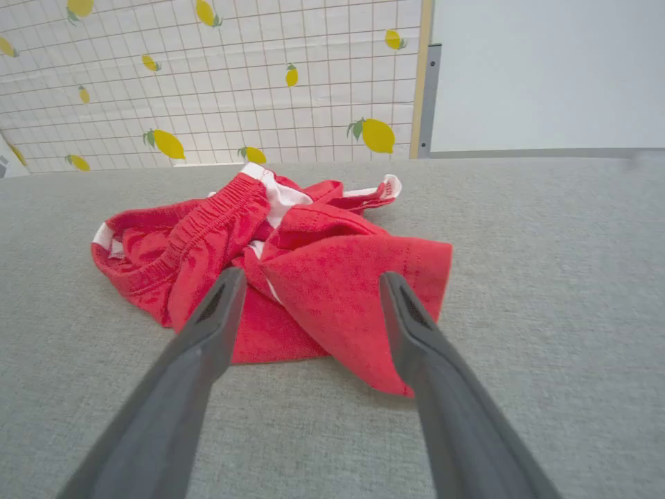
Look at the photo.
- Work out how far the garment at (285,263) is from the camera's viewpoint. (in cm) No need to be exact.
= 17
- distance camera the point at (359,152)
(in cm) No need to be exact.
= 90
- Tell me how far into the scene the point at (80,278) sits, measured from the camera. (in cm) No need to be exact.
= 25
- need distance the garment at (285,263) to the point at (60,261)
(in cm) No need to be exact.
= 23
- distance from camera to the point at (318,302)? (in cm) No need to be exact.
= 16
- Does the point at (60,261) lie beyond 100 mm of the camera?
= yes
